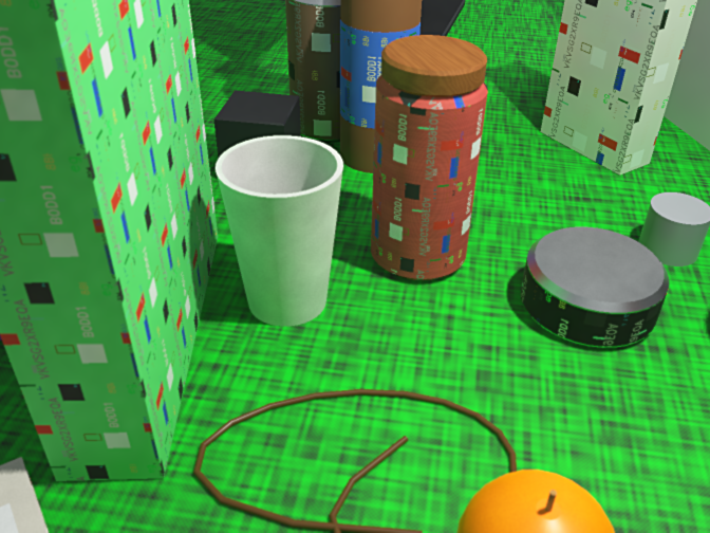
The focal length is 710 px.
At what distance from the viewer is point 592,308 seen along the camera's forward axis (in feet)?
1.306

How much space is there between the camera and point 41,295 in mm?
275

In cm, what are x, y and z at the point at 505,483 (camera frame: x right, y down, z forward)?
(5.9, 8.5, 27.8)

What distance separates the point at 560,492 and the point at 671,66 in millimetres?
402

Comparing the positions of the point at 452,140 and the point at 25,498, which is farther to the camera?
the point at 452,140

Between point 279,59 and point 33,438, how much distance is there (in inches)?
20.46

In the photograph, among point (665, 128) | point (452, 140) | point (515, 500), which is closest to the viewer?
point (515, 500)

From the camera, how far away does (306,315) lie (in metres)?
0.430

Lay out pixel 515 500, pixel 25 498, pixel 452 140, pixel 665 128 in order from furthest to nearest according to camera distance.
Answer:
pixel 665 128 → pixel 452 140 → pixel 25 498 → pixel 515 500

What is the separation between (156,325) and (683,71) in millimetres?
543

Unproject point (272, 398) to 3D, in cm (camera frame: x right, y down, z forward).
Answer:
(-4.4, 7.0, 38.5)

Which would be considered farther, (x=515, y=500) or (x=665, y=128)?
(x=665, y=128)

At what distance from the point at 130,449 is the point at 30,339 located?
7.3 centimetres

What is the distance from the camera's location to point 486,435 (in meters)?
0.365

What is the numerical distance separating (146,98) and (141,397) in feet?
0.421

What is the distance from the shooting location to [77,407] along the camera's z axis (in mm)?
312

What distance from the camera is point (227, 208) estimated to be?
0.389 metres

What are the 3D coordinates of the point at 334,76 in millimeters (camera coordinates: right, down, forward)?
(-16, -154, 582)

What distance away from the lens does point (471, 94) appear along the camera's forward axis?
1.301 ft

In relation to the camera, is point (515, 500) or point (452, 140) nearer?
point (515, 500)

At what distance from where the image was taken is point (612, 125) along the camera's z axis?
0.574 m

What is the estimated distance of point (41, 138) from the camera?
0.773ft

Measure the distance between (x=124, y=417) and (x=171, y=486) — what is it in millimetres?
47
